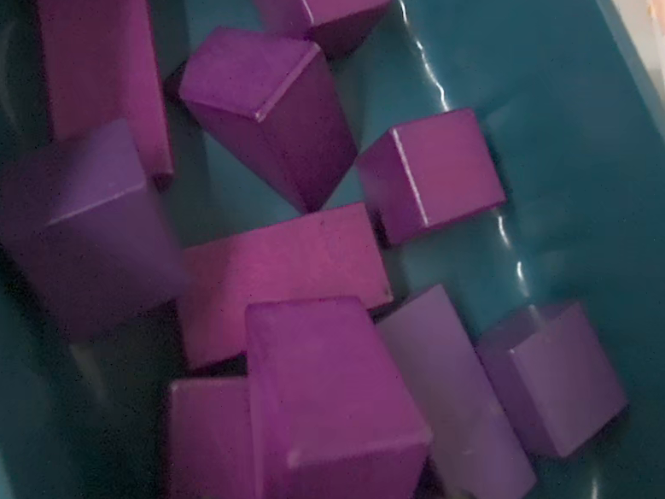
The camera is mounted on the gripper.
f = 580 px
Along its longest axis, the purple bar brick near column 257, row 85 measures 2.2 inches.
